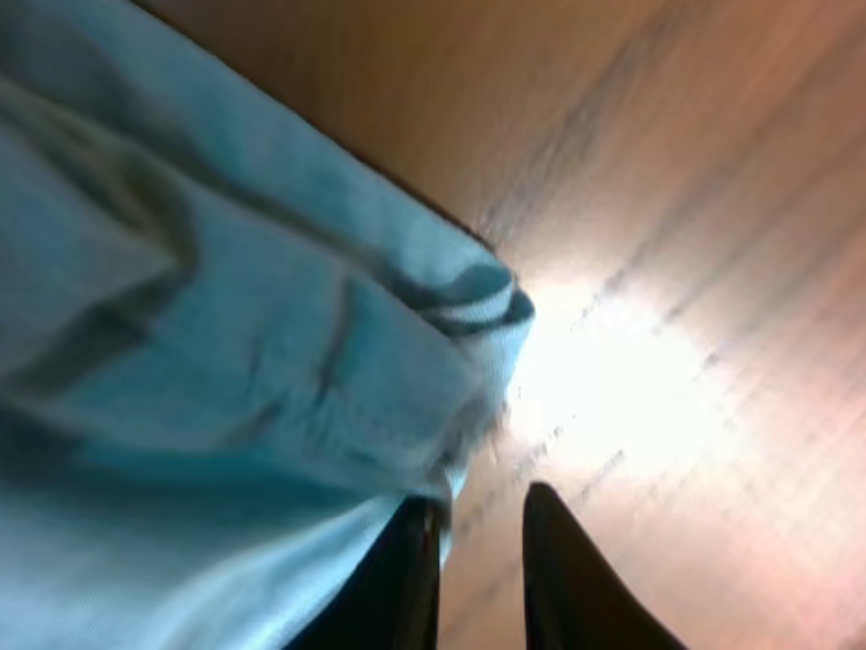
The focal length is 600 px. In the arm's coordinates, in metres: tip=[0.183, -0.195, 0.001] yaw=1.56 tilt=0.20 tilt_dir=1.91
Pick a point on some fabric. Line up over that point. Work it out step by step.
Fabric: pixel (209, 335)
Spot straight below the gripper: (459, 473)
Offset right in the picture: about -0.037 m
Offset up in the picture: about 0.032 m
Picture right, in the arm's axes = (cos(yaw), sin(yaw)) = (cos(1.56), sin(1.56)) = (0.011, 1.000)
Picture up, in the arm's axes = (-sin(yaw), cos(yaw)) = (-1.000, 0.011)
Move = offset right * picture right + offset up * picture up = -0.037 * (0.011, 1.000) + 0.032 * (-1.000, 0.011) = (-0.032, -0.037) m
Target = tip + move = (0.183, -0.195) + (-0.032, -0.037) = (0.151, -0.232) m
Distance to move = sqrt((-0.032)^2 + (-0.037)^2) = 0.049 m
Lined up before the move (within 0.02 m)? 0.049 >= 0.02, so no
